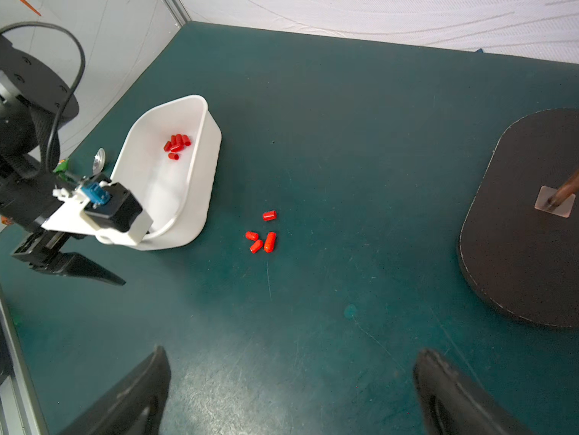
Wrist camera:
Q: Should you shift left or right to be lined up with the shallow white plastic tub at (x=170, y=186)? Return JSON.
A: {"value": "left"}
Q: Tool tip moves 900 mm along its heading. Still short of the shallow white plastic tub afterwards? Return JSON.
A: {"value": false}
